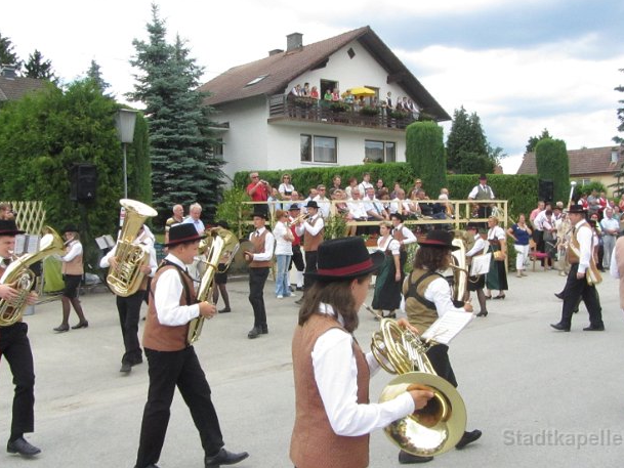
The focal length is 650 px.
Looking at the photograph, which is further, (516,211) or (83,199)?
(516,211)

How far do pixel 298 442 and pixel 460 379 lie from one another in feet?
15.5

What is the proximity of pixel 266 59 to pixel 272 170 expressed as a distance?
991 cm

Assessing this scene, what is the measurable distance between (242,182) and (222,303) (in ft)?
49.1

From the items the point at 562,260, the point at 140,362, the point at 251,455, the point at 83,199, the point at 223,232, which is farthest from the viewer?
the point at 562,260

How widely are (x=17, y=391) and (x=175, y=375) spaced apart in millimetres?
1451

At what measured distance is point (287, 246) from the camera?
13.7m

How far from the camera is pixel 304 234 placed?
13.1 meters

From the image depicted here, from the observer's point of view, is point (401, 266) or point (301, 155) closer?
point (401, 266)

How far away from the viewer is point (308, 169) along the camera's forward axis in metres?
25.1

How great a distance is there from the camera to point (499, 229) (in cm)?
1433

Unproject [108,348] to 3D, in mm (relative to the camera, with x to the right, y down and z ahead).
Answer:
(-2889, 1626, 9156)

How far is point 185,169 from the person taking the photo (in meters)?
24.2

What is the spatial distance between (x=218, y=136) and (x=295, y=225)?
19182 millimetres

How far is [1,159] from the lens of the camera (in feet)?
46.6

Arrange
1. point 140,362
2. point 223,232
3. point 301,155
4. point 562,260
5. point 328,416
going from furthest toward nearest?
point 301,155 → point 562,260 → point 223,232 → point 140,362 → point 328,416

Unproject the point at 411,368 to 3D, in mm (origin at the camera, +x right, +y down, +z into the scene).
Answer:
(454, 613, 2960)

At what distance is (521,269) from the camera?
18.4m

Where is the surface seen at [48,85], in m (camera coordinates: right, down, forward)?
(-5.73, -3.23, 14.03)

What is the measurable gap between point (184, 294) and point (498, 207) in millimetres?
16889

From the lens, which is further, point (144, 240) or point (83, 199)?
point (83, 199)

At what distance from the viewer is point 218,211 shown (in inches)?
702

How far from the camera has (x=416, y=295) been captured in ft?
16.5
